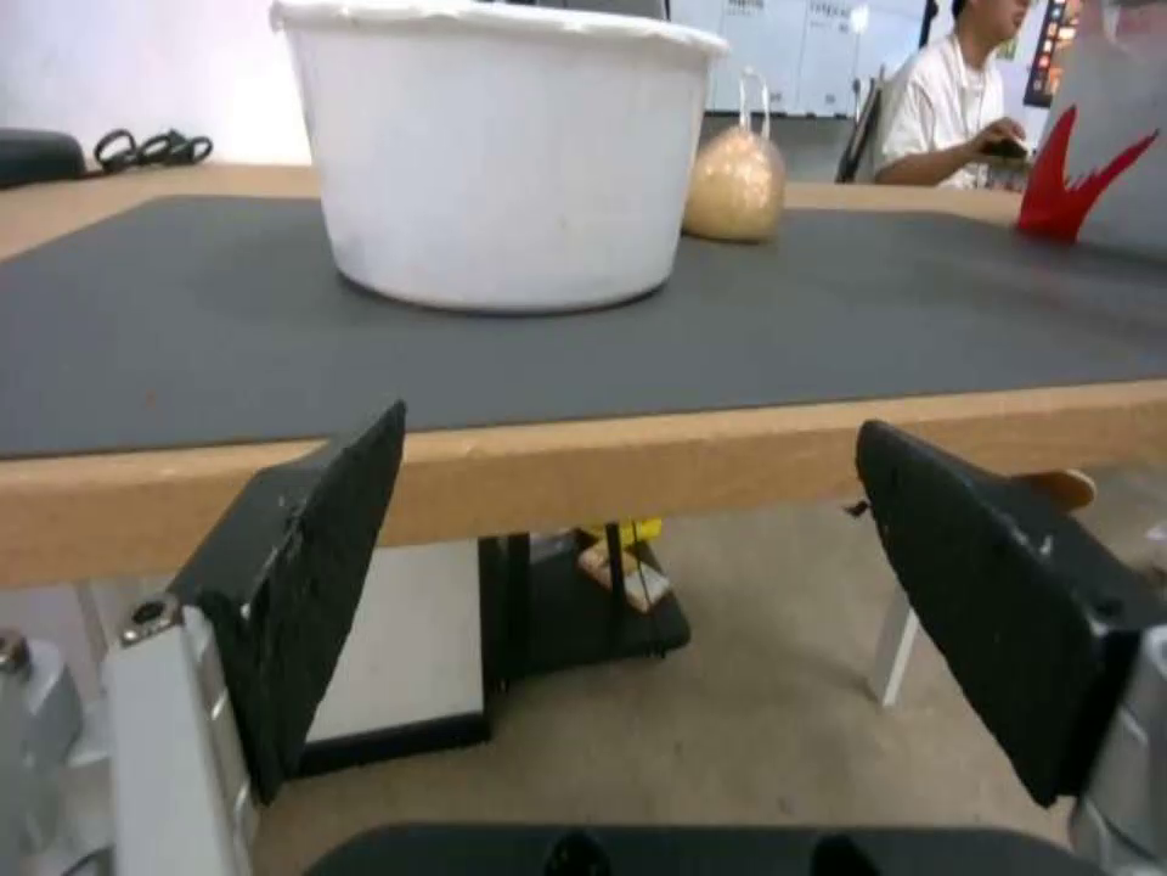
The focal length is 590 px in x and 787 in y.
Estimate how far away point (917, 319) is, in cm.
32.4
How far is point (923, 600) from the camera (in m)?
0.11
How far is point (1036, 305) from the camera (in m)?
0.36
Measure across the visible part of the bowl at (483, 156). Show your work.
Real size ~ 18.5 cm
Edges: (309, 141), (690, 175)
Size in the image = sqrt((690 - 309)**2 + (175 - 141)**2) = 383 px
